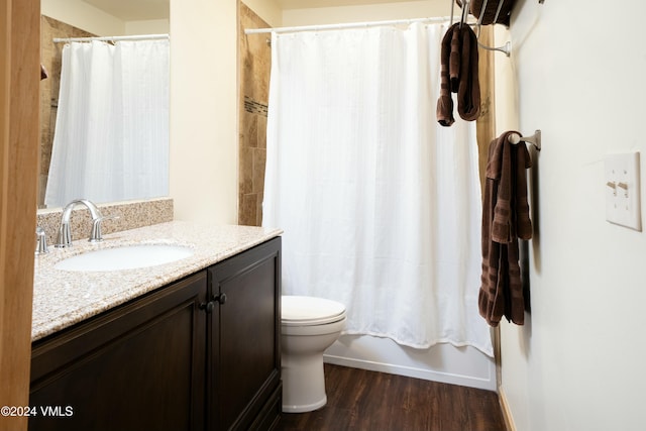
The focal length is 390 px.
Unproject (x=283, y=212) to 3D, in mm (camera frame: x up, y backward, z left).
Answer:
(19, -2424, 248)

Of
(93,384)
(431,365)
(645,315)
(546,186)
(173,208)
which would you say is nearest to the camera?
(645,315)

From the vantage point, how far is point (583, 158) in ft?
2.64

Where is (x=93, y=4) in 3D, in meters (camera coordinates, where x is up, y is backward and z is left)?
(0.80, -1.47, 0.87)

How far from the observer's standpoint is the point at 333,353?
2447 millimetres

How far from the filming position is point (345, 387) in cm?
217

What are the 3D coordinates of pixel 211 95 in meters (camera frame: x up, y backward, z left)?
(0.66, -2.14, 0.61)

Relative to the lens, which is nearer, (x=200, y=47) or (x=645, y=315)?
(x=645, y=315)

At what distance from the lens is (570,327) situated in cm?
90

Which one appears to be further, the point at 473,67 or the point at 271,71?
the point at 271,71

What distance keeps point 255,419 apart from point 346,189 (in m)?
1.31

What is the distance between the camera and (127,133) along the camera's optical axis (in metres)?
1.68

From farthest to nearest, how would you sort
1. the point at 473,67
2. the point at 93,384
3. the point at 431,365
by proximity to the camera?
the point at 431,365 → the point at 473,67 → the point at 93,384

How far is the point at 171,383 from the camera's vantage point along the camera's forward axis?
999mm

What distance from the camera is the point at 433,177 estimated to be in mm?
2205

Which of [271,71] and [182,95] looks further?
[271,71]

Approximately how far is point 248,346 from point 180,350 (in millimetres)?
432

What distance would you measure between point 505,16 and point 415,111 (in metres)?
0.71

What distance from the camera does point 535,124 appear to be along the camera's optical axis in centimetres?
120

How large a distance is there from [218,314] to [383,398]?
126cm

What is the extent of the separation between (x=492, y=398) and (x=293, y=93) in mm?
2068

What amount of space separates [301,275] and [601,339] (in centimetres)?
182

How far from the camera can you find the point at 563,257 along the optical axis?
950mm
